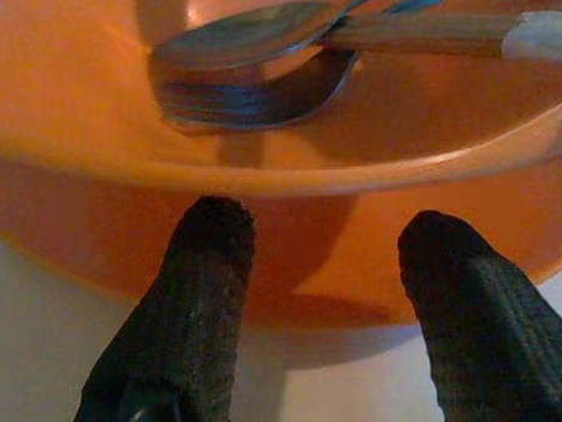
> Estimate how far from the lens the spot at (x=120, y=75) is. [inches] Reply in plain English.
The spot at (x=120, y=75) sits about 5.9 inches away.
> Camera-to-spot at (x=106, y=376) range in inches? Reply in plain English.
It's about 2.4 inches away.
> Is the spot at (x=547, y=247) nearer the camera than the spot at (x=325, y=191) is?
no
> Quick one: the spot at (x=502, y=149) nearer the lens than the spot at (x=367, y=375)?
yes
> If I drew a straight line from the spot at (x=502, y=149) to the spot at (x=106, y=376), how long would it be in inches? Reply in plain English.
Estimated: 2.3 inches.
> What's the spatial distance between the spot at (x=367, y=375) and the spot at (x=418, y=307) in inches? Reply in plain English.
About 1.1 inches, straight-line.
> How far into the scene is the spot at (x=418, y=307), counting from the camera in inches? Reply in plain English.
3.8 inches or so.
